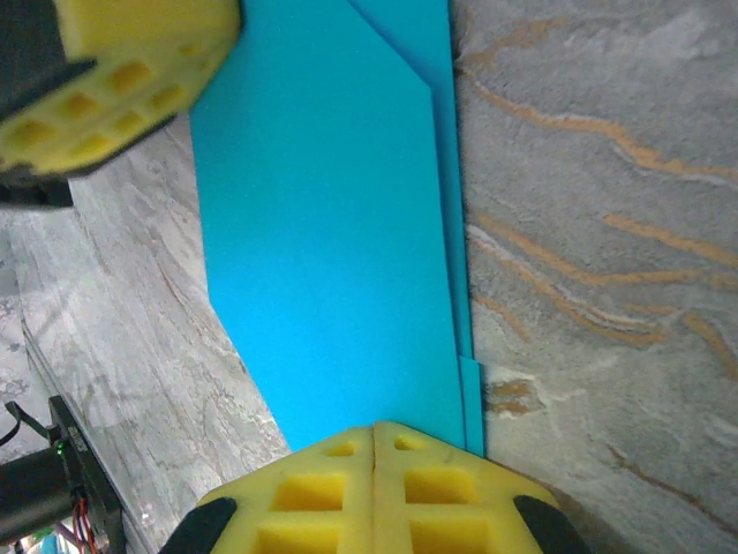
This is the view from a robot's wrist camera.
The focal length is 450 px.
### Guess how far pixel x=100, y=346 is from the lens. Round it. Reply in plain English.
Pixel x=100, y=346 lies at roughly 28 cm from the camera.

### Which has more distance from the camera: pixel x=686, y=84 or pixel x=103, y=494? Reply in plain English.
Of the pair pixel x=103, y=494 and pixel x=686, y=84, the one farther out is pixel x=103, y=494.

### what's the gap in depth from pixel x=489, y=492 to pixel x=383, y=320
Round it. Reply in plain English.
Pixel x=383, y=320 sits deeper in the scene than pixel x=489, y=492, by 2 cm.

### Please determine how far apart pixel x=162, y=332 and pixel x=571, y=58 are. Round it. Reply in plain English.
Taking depth into account, pixel x=162, y=332 and pixel x=571, y=58 are 18 cm apart.

